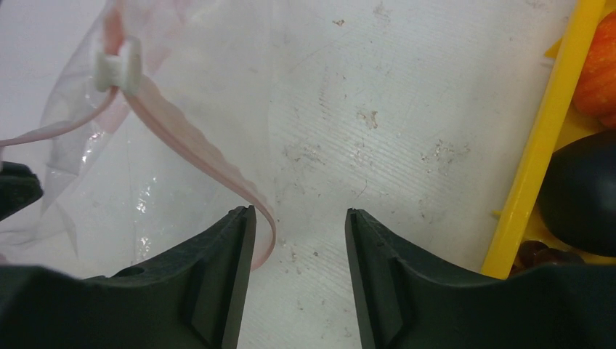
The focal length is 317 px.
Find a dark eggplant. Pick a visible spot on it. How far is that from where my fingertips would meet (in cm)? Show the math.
Where the fingertips would meet: pixel (299, 212), depth ~ 14.9 cm
Dark eggplant: pixel (581, 196), depth ~ 17.5 cm
Forward = object depth - fingertip depth = 17.5 - 14.9 = 2.6 cm
Right of the fingertips ~ 15.9 cm
Down from the fingertips ~ -0.5 cm
Distance = sqrt(forward**2 + right**2 + down**2) = sqrt(2.6**2 + 15.9**2 + (-0.5)**2) = 16.1 cm
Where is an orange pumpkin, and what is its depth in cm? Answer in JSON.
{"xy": [599, 69], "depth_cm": 19.3}
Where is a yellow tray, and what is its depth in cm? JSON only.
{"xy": [549, 138], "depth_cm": 18.4}
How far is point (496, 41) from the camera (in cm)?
25.3
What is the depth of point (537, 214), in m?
0.22
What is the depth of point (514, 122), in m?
0.24
